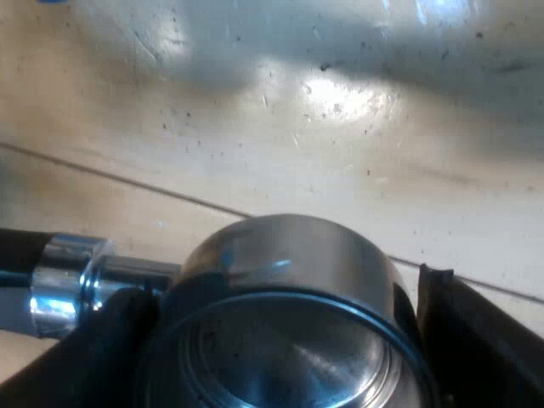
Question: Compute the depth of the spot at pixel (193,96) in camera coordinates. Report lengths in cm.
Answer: Maybe 24.7cm.

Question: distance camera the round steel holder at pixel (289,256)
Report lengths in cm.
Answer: The camera is 10.1cm from the round steel holder at pixel (289,256).

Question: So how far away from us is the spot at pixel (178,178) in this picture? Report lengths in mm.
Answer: Its depth is about 273mm.

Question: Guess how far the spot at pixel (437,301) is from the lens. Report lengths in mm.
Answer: 100mm.

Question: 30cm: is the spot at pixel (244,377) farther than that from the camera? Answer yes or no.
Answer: no

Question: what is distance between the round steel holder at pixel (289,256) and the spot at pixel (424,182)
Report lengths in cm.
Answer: I get 13.6cm.

